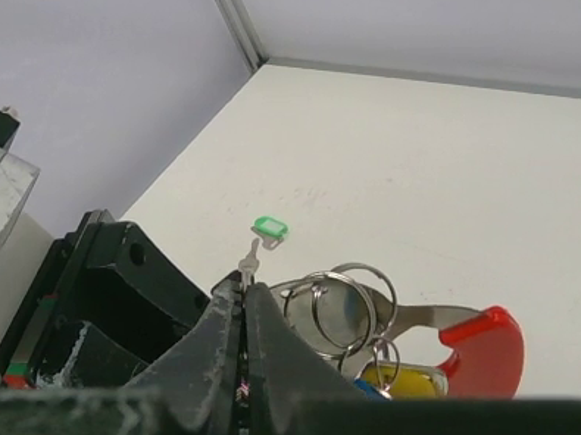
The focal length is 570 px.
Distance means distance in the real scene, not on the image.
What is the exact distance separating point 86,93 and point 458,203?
20.75 inches

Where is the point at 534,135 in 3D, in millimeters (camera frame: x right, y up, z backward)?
(272, 91, -659)

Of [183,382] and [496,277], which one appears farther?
[496,277]

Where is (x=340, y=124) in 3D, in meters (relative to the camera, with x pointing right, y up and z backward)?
(0.067, 0.128, -0.794)

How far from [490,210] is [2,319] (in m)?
0.536

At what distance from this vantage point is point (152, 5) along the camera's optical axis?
33.23 inches

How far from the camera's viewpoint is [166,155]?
3.077 feet

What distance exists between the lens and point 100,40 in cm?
79.6

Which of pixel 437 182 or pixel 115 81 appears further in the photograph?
pixel 115 81

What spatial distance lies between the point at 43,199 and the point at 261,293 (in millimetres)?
743

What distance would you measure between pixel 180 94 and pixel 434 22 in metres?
0.409

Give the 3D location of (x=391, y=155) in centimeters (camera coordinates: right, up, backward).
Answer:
(12.4, 7.7, -71.9)

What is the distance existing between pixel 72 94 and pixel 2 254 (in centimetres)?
68.4

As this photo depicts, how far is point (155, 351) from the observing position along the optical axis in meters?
0.194

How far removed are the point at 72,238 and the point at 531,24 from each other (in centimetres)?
63.5

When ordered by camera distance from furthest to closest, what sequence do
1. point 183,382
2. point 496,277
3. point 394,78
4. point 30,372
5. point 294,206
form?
point 394,78 > point 294,206 > point 496,277 > point 30,372 > point 183,382

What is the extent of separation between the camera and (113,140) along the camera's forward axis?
2.804 ft

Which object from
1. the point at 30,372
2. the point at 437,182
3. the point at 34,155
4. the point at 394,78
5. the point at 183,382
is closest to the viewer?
the point at 183,382

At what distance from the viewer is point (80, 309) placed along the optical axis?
0.172m

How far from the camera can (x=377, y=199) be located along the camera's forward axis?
26.62 inches

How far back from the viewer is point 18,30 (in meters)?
0.705

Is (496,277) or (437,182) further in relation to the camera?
(437,182)

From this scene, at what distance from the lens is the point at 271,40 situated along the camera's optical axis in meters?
0.963
